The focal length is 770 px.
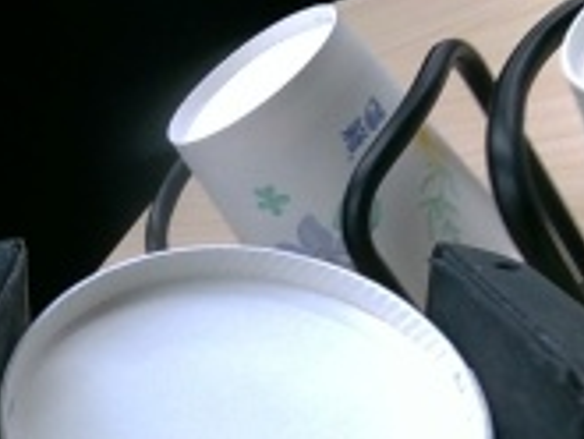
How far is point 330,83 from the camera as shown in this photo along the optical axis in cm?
18.4

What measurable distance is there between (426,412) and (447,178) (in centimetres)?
12.1

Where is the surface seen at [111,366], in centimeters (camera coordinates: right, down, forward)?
(-2.2, 1.8, 8.9)

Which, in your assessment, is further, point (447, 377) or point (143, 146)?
point (143, 146)

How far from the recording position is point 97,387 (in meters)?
0.09

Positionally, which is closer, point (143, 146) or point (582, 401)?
point (582, 401)

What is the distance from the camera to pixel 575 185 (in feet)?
1.10

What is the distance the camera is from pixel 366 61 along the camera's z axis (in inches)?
7.64

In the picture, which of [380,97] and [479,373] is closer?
[479,373]

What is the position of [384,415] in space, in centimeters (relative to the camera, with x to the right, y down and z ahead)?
(1.0, 2.2, 8.8)

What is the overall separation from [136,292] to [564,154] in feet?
0.95

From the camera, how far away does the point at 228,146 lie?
7.27 inches

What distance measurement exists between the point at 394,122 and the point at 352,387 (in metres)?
0.09

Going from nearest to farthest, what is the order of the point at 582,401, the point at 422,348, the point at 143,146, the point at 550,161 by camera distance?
1. the point at 582,401
2. the point at 422,348
3. the point at 550,161
4. the point at 143,146

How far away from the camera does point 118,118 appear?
1.26 m

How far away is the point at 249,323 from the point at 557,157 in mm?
287

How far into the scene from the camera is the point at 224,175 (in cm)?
19.2

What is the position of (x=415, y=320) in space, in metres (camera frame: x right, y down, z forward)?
(0.015, 0.013, 0.098)

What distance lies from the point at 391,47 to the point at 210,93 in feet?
1.18

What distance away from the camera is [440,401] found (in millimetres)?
91

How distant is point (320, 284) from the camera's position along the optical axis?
0.11 m

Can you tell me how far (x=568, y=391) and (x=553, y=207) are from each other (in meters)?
0.15

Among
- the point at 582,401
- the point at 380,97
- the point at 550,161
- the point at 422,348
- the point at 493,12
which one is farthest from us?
the point at 493,12
